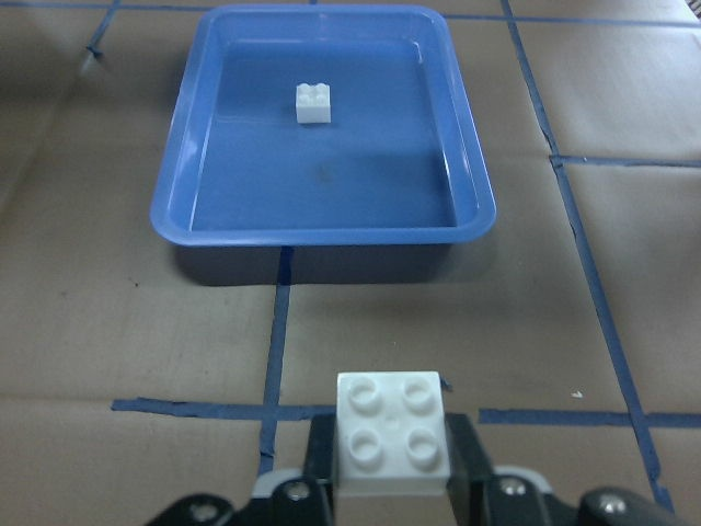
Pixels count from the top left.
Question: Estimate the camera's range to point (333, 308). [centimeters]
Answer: The depth is 37.4 centimeters.

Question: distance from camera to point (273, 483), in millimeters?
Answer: Roughly 119 millimeters from the viewpoint.

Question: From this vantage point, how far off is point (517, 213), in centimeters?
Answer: Its depth is about 43.3 centimeters.

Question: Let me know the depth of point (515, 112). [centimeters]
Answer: Looks like 51.3 centimeters.

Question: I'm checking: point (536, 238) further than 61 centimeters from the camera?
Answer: no

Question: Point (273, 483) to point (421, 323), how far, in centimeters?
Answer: Roughly 25.8 centimeters.

